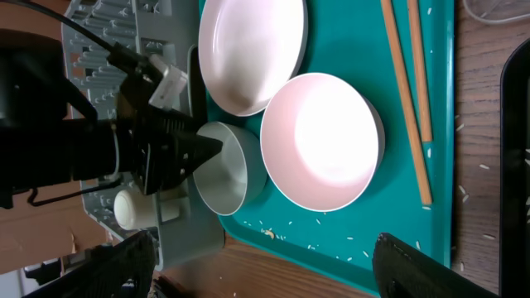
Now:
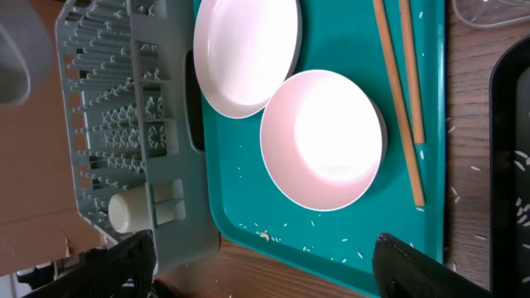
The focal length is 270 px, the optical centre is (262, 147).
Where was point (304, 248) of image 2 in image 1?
[309, 246]
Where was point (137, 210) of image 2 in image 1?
[143, 208]
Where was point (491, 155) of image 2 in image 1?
[501, 153]
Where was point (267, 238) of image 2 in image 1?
[271, 236]
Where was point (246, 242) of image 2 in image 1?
[250, 239]
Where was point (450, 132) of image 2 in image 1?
[459, 130]
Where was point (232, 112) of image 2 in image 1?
[235, 109]
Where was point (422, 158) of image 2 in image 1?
[429, 156]
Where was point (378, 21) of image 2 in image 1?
[386, 18]
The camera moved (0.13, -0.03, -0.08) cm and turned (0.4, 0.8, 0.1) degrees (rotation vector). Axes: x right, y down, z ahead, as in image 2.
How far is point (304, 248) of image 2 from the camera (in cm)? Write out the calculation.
Same point in image 1: (309, 246)
Lens distortion: small
With the camera's turn undone = (309, 246) rotated by (-0.4, -0.8, -0.1) degrees = (305, 248)
Shift in x = 305 - 304 = 1 px, too small to triangulate
Depth ≈ 30.6 cm
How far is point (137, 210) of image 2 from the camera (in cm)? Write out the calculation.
Same point in image 1: (143, 208)
Lens distortion: small
With the camera's turn undone = (143, 208) rotated by (-0.4, -0.8, -0.1) degrees = (138, 211)
Shift in x = 138 - 137 = 1 px, too small to triangulate
Depth ≈ 36.6 cm
